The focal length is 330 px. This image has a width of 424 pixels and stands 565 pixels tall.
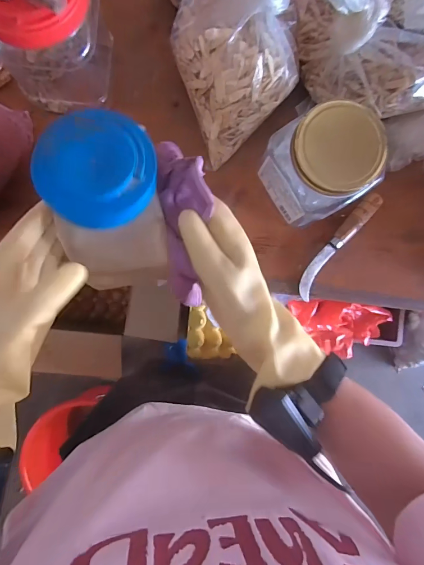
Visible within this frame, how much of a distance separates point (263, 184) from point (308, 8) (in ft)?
0.77

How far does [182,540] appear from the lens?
20.7cm

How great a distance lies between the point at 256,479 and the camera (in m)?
0.29

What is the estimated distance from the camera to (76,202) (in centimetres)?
27.3

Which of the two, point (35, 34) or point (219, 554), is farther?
point (35, 34)

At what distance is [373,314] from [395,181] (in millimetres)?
592

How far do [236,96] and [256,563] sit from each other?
0.44 m

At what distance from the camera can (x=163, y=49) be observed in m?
0.47

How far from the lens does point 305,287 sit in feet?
1.56

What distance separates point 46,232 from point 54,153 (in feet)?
0.24

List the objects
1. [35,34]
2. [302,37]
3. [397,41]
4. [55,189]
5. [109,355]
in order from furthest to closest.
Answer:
[109,355], [302,37], [397,41], [35,34], [55,189]

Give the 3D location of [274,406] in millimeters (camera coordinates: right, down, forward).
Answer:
(56, 110, 291)

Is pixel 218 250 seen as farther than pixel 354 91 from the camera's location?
No

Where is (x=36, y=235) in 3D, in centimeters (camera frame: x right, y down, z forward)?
(-15.8, -4.2, 29.4)

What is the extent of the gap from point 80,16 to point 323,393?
17.09 inches

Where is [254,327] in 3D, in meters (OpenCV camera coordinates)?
(0.037, 0.040, 0.292)

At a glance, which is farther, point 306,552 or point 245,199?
point 245,199

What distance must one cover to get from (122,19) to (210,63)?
175 mm

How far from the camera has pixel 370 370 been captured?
1.28 metres

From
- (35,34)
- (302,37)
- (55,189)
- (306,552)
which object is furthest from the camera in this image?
(302,37)

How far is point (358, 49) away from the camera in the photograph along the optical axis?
38.8cm

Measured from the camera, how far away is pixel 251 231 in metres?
0.47

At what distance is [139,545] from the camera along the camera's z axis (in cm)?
20.2
